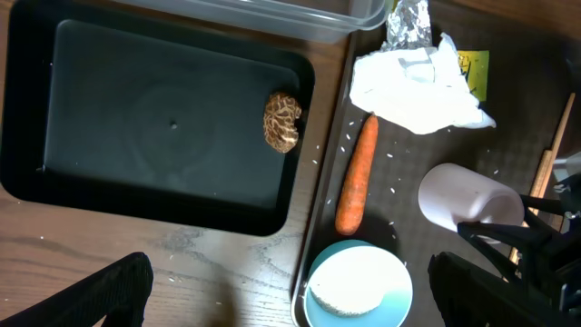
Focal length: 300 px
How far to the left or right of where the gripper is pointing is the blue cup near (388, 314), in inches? Probably 4.3 inches to the right.
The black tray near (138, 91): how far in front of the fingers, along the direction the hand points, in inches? 9.3 inches from the fingertips.
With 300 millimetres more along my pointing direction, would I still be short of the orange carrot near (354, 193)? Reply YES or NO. NO.
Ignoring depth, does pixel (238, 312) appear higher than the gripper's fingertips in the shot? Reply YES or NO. NO.
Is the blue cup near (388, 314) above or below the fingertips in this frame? The blue cup near (388, 314) appears below the fingertips in the frame.
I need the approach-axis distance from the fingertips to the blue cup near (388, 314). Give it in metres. Around 0.157 metres forward.
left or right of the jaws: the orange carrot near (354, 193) It's right for the orange carrot near (354, 193).
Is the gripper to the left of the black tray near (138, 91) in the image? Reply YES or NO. NO.
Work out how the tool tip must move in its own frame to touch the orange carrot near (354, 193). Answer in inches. It's 2.6 inches to the right, 3.8 inches down and 7.9 inches forward.
